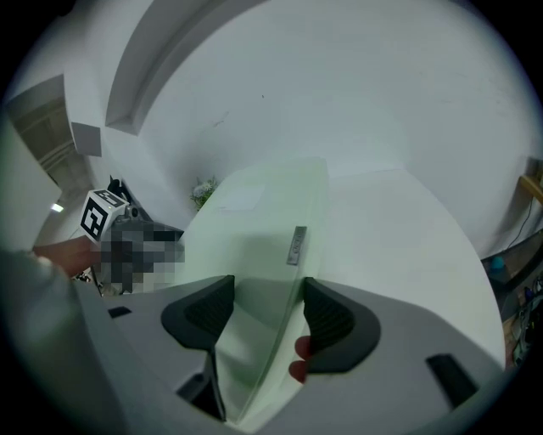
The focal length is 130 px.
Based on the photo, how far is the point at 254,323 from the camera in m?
0.08

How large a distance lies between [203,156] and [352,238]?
55.7cm

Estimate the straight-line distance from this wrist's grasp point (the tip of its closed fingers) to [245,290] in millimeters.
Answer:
21

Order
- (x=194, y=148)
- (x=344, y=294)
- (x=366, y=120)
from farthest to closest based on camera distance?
(x=194, y=148)
(x=366, y=120)
(x=344, y=294)

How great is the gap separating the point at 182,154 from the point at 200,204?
0.832 feet

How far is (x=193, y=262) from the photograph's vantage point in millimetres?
127

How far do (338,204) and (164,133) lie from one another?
0.75 m

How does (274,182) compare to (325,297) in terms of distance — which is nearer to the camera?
(325,297)

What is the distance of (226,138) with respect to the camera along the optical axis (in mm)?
381

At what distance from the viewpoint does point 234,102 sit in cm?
30.1

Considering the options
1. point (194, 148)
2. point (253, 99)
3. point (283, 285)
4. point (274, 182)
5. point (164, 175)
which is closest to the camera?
point (283, 285)

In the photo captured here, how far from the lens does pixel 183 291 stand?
2.24 inches

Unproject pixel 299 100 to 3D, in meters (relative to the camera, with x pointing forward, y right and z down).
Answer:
(0.262, 0.069, -0.295)

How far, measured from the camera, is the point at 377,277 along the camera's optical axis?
0.432 ft

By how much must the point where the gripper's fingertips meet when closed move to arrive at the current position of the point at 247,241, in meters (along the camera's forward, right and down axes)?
(0.013, -0.017, -0.028)

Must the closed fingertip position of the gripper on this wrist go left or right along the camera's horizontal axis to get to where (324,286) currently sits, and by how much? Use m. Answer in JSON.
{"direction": "right", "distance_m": 0.041}

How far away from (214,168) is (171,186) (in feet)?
1.31

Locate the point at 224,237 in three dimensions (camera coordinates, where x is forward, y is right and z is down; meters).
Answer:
(0.130, -0.051, 0.024)

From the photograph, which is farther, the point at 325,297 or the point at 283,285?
the point at 283,285

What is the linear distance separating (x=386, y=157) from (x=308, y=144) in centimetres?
23.1

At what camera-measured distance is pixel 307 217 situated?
0.368 ft

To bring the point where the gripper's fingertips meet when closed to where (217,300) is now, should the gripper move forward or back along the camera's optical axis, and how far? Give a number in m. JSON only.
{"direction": "back", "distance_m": 0.037}

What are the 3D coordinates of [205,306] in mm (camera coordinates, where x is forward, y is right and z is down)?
(58, -37, 50)

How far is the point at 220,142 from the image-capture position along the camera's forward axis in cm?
39.7

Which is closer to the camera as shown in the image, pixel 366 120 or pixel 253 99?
pixel 366 120

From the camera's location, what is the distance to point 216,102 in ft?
1.01

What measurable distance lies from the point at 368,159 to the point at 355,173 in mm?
58
